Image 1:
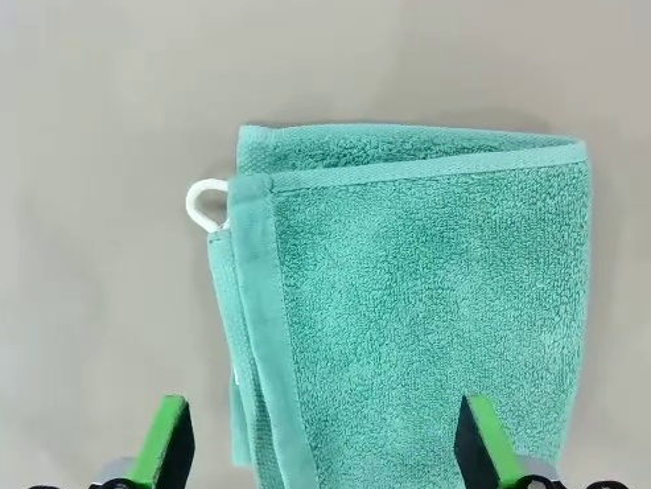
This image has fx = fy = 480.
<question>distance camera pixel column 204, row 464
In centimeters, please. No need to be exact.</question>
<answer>27</answer>
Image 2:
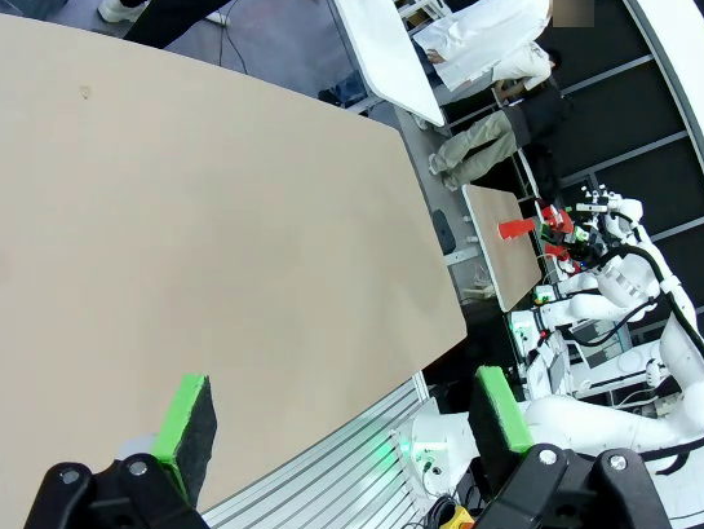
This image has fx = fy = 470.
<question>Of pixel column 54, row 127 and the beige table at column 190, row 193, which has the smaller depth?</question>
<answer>pixel column 54, row 127</answer>
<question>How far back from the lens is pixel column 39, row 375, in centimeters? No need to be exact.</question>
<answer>34</answer>
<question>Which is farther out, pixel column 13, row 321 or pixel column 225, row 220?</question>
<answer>pixel column 225, row 220</answer>
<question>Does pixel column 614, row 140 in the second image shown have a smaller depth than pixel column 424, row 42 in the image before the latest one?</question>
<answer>Nope.</answer>
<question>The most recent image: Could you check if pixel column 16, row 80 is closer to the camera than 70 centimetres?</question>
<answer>Yep.</answer>
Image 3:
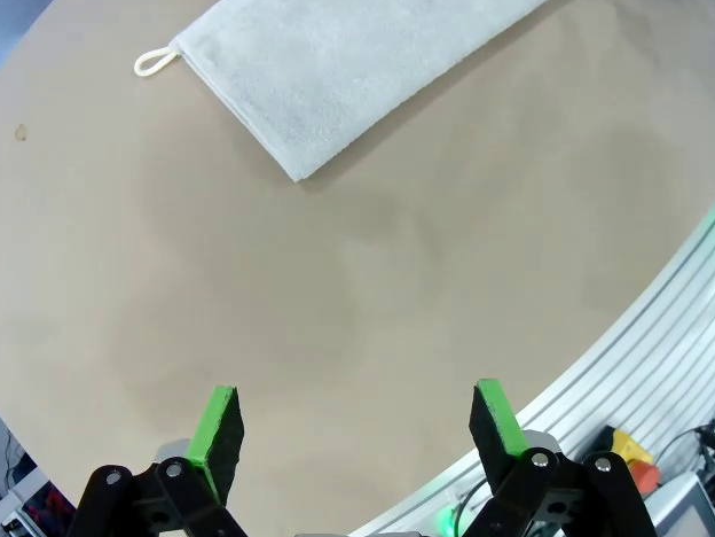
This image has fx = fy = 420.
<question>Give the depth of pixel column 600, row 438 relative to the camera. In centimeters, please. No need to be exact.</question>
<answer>47</answer>
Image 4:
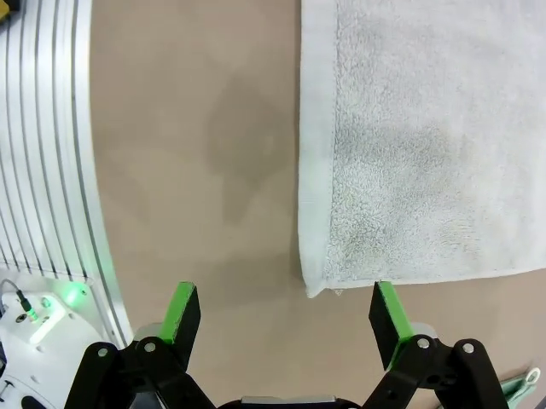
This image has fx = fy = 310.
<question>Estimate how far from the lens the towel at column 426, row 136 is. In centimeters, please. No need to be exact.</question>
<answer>16</answer>
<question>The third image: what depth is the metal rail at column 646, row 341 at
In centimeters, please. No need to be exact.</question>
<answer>45</answer>
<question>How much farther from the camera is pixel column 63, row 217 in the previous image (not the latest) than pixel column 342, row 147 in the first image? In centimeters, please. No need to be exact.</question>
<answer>9</answer>
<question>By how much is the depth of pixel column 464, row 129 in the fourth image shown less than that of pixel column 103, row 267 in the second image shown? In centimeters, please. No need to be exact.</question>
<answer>28</answer>
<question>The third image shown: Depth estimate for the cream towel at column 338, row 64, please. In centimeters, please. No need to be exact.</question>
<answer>29</answer>
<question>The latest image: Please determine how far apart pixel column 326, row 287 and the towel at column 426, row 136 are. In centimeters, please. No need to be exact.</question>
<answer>11</answer>
